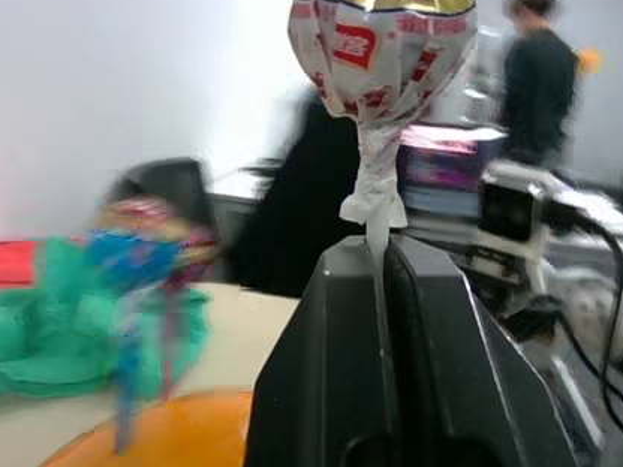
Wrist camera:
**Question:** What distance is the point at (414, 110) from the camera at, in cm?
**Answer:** about 10.3 centimeters

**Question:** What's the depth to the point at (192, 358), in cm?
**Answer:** about 62.2 centimeters

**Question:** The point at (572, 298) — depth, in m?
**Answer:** about 0.430 meters

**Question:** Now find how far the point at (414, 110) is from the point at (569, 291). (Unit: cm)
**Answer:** about 37.9 centimeters

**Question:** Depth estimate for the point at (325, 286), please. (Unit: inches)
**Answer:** about 2.9 inches

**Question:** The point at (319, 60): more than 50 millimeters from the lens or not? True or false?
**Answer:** true

